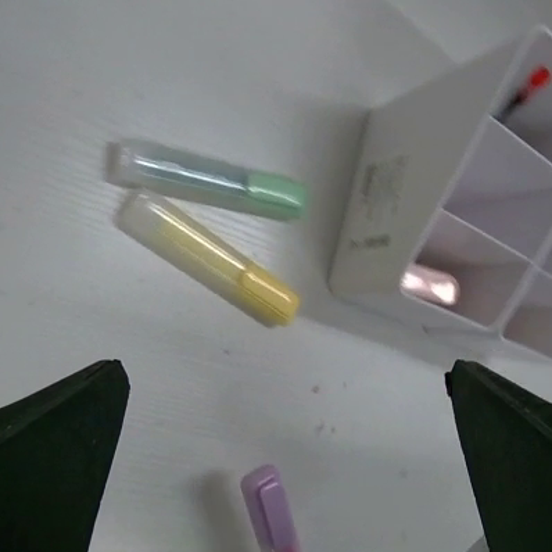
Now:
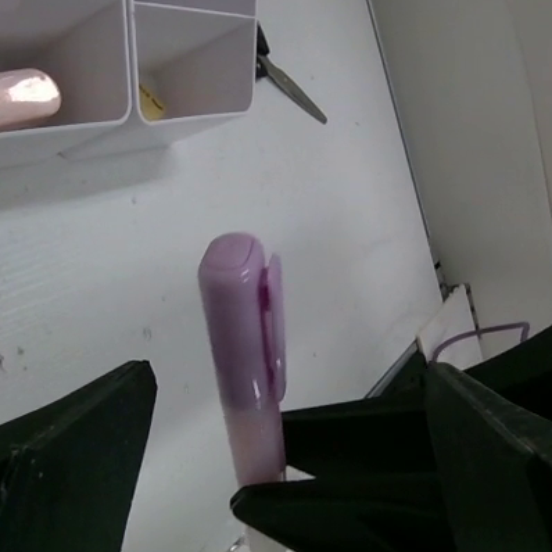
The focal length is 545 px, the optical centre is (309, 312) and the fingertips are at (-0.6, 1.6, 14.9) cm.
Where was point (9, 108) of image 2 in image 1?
[427, 291]
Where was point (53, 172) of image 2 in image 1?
[414, 336]
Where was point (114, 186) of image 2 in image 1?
[440, 364]
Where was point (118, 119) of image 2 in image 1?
[484, 326]
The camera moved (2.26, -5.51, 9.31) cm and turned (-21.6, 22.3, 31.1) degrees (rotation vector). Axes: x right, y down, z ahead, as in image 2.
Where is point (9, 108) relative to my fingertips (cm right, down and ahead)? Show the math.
In image 1: (427, 291)
Lens distortion: small
With the camera's turn undone = (427, 291) rotated by (21.6, -22.3, -31.1) degrees = (130, 74)
Disparity in x = 130 - 9 = 121 px
Pixels from centre = 130 - 309 = -179 px
Depth = (focal length * move right - pixels from centre * move ahead) / disparity = (545 * 2.26 - (-179) * 9.31) / 121 = (1231.7 - (-1666.49)) / 121 = 2898.19 / 121 = 24.0 cm
Right of the camera ≈ -13.4 cm
Down from the camera ≈ -9.1 cm
From the fingertips = (right, down, depth) - fingertips = (-13.4, -9.1, 24.0) - (-0.6, 1.6, 14.9) = (-12.8, -10.7, 9.1) cm
Between the fingers? no
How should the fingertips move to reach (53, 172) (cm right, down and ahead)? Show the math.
In image 1: (414, 336)
Lens distortion: small
With the camera's turn undone = (414, 336) rotated by (21.6, -22.3, -31.1) degrees = (145, 128)
Disparity in x = 145 - 53 = 92 px
Pixels from centre = 145 - 309 = -164 px
Depth = (focal length * move right - pixels from centre * move ahead) / disparity = (545 * 2.26 - (-164) * 9.31) / 92 = (1231.7 - (-1526.84)) / 92 = 2758.54 / 92 = 30.0 cm
Right of the camera = (x - centre x) * depth / focal length = (53 - 309) * 30.0 / 545 = -14.1 cm
Down from the camera = (y - centre y) * depth / focal length = (172 - 312) * 30.0 / 545 = -7.7 cm
From the fingertips = (right, down, depth) - fingertips = (-14.1, -7.7, 30.0) - (-0.6, 1.6, 14.9) = (-13.5, -9.3, 15.1) cm
Between the fingers? no
